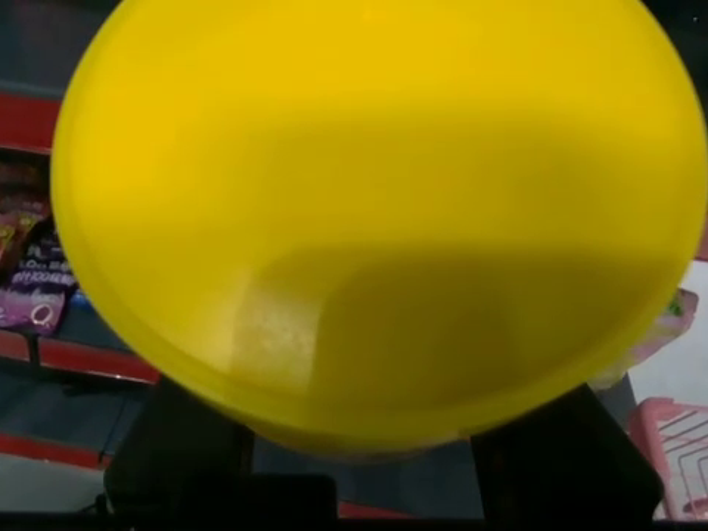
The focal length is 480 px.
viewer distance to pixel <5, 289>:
68.7 cm
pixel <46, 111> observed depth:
33.3 cm
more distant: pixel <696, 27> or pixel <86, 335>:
pixel <86, 335>
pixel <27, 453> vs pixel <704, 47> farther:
pixel <27, 453>
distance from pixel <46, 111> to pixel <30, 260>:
49.6 cm
